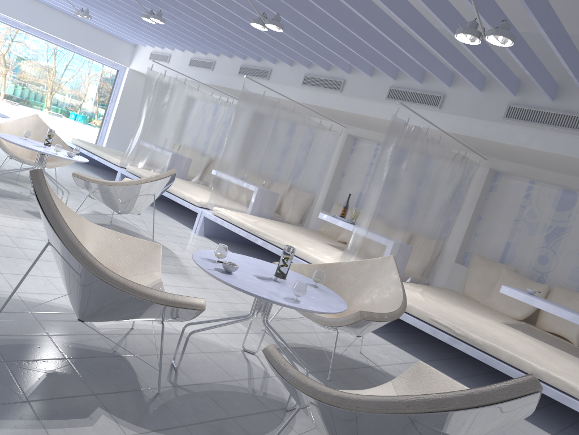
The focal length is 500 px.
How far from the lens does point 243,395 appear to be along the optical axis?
2400mm

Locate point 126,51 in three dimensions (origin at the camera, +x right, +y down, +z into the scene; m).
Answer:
(-3.23, -3.27, 9.92)

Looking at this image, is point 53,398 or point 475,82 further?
point 475,82

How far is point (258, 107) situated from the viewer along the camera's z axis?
6.19 m

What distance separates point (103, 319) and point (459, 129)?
4150 millimetres

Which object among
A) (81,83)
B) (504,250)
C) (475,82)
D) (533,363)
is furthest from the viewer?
(81,83)

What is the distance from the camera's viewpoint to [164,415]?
200cm

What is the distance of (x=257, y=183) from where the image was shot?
21.6 feet

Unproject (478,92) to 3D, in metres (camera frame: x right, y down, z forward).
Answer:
(1.90, -1.25, 5.04)

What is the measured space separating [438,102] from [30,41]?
29.0 ft

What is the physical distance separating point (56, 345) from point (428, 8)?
310 centimetres

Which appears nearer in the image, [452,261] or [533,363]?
[533,363]

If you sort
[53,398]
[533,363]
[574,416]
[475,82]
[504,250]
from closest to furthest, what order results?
[53,398]
[533,363]
[574,416]
[475,82]
[504,250]

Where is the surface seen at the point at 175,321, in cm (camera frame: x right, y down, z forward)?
(-49, 45, 216)

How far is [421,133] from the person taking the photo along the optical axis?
4818mm

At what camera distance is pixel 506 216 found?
5837 millimetres

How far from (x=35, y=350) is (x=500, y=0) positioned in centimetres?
442

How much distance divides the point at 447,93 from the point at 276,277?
360 centimetres

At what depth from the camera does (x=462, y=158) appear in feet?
17.8

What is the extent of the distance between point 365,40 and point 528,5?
189cm

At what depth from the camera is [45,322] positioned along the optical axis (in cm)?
245

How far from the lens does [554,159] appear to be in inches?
186

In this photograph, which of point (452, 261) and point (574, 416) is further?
point (452, 261)
